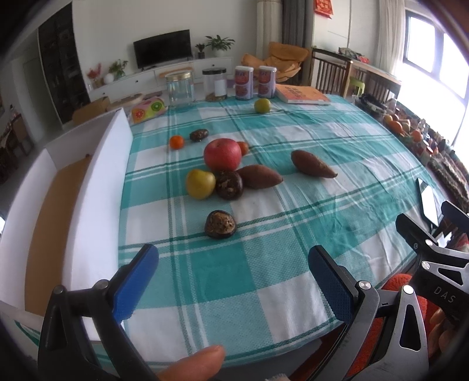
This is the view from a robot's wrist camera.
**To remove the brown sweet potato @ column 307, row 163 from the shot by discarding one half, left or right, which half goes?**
Right.

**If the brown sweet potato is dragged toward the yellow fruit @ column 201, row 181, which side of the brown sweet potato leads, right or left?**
Left.

